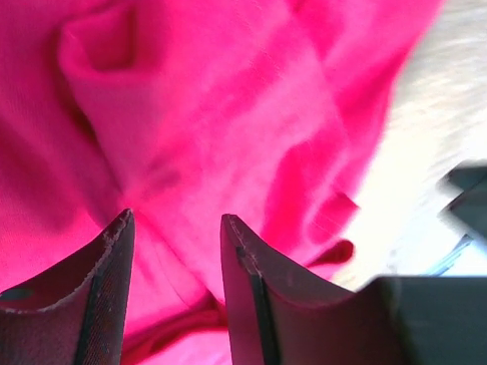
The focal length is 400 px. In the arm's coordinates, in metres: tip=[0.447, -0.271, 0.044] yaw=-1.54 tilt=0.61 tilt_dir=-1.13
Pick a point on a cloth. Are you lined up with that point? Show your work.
Cloth: pixel (65, 74)
Going straight down, the gripper lands at: (165, 200)
Offset right in the image ≈ -0.031 m
Offset up in the image ≈ 0.062 m
Image right, in the arm's axes = (cos(yaw), sin(yaw)) = (cos(-1.54), sin(-1.54)) = (0.031, -1.000)
Image up, in the arm's axes = (-sin(yaw), cos(yaw)) = (1.000, 0.031)
Move = offset right × image right + offset up × image up = -0.031 × (0.031, -1.000) + 0.062 × (1.000, 0.031) = (0.061, 0.033) m
Goal = tip + move = (0.447, -0.271) + (0.061, 0.033) = (0.508, -0.238) m
Length of the move = √(0.061² + 0.033²) = 0.069 m
Lined up (within 0.02 m)? 0.069 ≥ 0.02, so no
